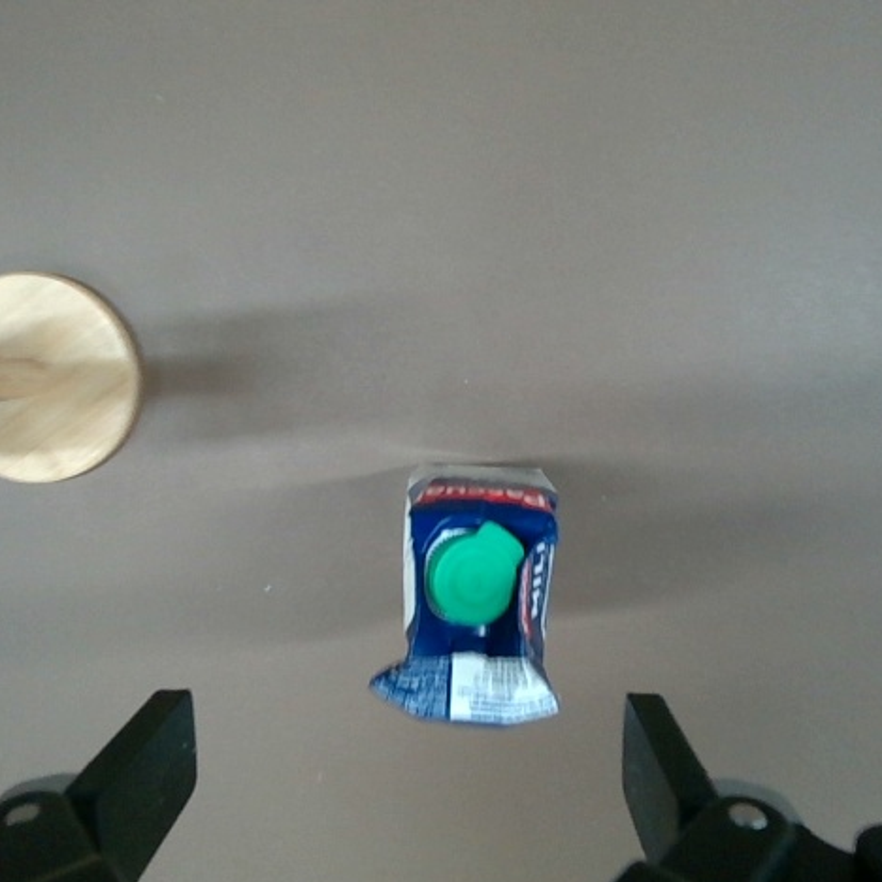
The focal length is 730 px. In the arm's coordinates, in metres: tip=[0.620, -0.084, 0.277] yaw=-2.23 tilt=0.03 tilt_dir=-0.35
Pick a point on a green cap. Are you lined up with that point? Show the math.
Green cap: at (472, 566)
Where the gripper would land: (428, 621)
Offset right in the image ≈ 0.016 m
Offset up in the image ≈ 0.020 m
Image right, in the arm's axes = (cos(yaw), sin(yaw)) = (cos(-2.23), sin(-2.23)) = (-0.612, -0.790)
Image up, in the arm's axes = (-sin(yaw), cos(yaw)) = (0.790, -0.612)
Move = offset right × image right + offset up × image up = 0.016 × (-0.612, -0.790) + 0.020 × (0.790, -0.612) = (0.006, -0.025) m
New position = tip + move = (0.620, -0.084) + (0.006, -0.025) = (0.626, -0.109) m
Length of the move = √(0.006² + (-0.025)²) = 0.026 m
Lined up (within 0.02 m)? 0.026 ≥ 0.02, so no
